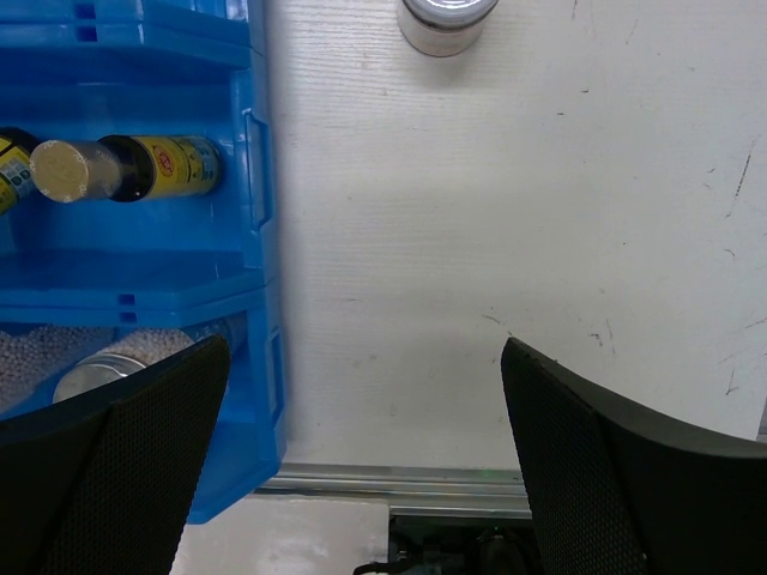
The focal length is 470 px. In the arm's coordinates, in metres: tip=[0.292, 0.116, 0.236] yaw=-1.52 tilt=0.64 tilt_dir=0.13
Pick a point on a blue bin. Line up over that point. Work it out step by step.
Blue bin: pixel (97, 68)
Going straight down, the gripper lands at: (395, 244)
Offset right in the picture ≈ -0.184 m
Offset up in the picture ≈ 0.118 m
Picture right, in the arm's axes = (cos(yaw), sin(yaw)) = (cos(-1.52), sin(-1.52)) = (0.051, -0.999)
Picture up, in the arm's axes = (-sin(yaw), cos(yaw)) = (0.999, 0.051)
Move = offset right * picture right + offset up * picture up = -0.184 * (0.051, -0.999) + 0.118 * (0.999, 0.051) = (0.108, 0.190) m
New position = tip + move = (0.292, 0.116) + (0.108, 0.190) = (0.400, 0.306) m
Distance to move = sqrt(0.108^2 + 0.190^2) = 0.219 m
Lined up already (within 0.02 m)? 0.219 >= 0.02, so no
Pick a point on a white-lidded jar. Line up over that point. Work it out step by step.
White-lidded jar: pixel (440, 26)
Going straight down, the gripper lands at: (395, 244)
Offset right in the picture ≈ 0.028 m
Offset up in the picture ≈ 0.133 m
Picture right, in the arm's axes = (cos(yaw), sin(yaw)) = (cos(-1.52), sin(-1.52)) = (0.051, -0.999)
Picture up, in the arm's axes = (-sin(yaw), cos(yaw)) = (0.999, 0.051)
Move = offset right * picture right + offset up * picture up = 0.028 * (0.051, -0.999) + 0.133 * (0.999, 0.051) = (0.134, -0.021) m
New position = tip + move = (0.292, 0.116) + (0.134, -0.021) = (0.426, 0.095) m
Distance to move = sqrt(0.134^2 + (-0.021)^2) = 0.136 m
Lined up already (within 0.02 m)? 0.136 >= 0.02, so no
